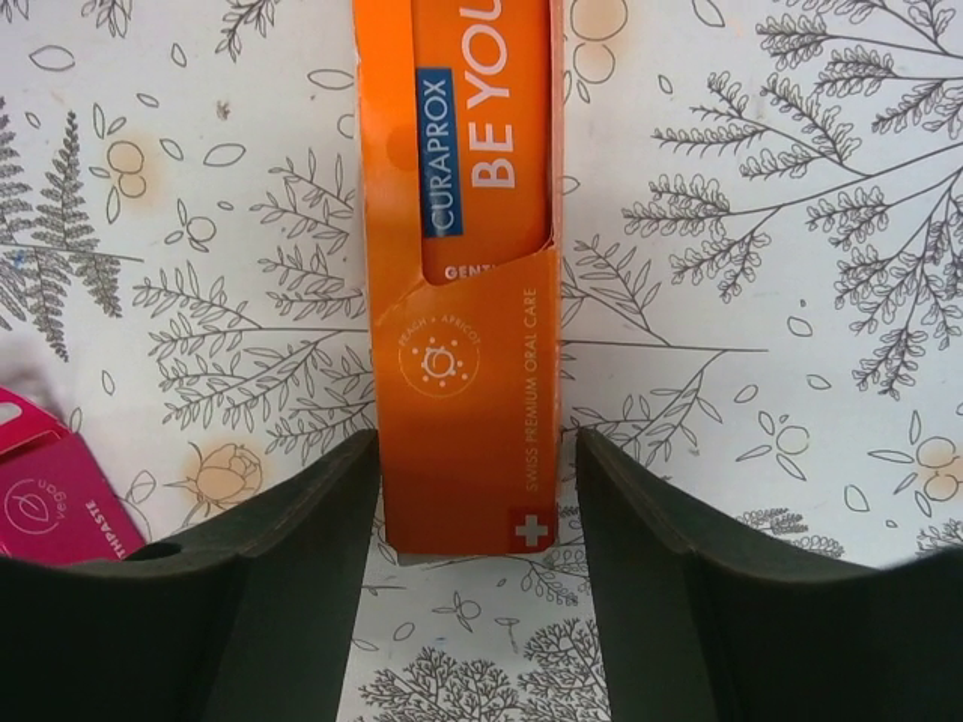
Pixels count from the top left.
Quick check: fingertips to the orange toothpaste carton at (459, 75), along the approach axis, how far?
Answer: That'd be 39 mm.
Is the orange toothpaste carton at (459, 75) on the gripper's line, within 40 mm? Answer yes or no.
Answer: no
